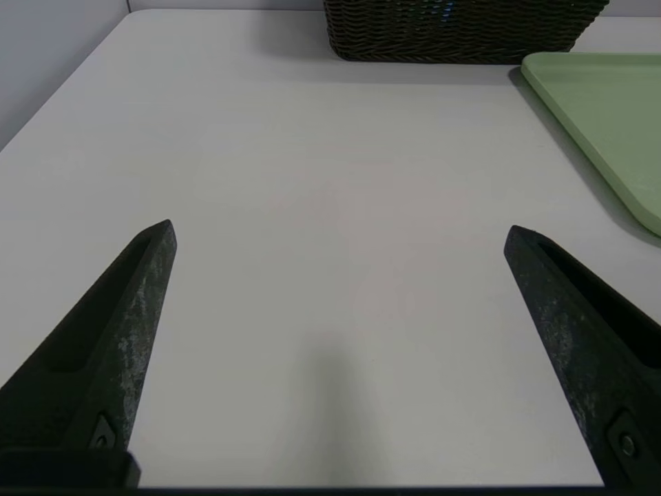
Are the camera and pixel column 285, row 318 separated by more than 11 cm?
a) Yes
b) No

a

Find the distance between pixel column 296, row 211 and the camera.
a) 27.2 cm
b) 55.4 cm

a

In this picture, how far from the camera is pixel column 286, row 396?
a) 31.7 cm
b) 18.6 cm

b

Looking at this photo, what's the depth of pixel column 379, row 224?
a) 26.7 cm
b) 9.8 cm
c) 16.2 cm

a

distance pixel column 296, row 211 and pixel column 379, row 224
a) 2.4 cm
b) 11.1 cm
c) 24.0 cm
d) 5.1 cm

d

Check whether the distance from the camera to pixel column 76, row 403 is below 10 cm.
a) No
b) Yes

b

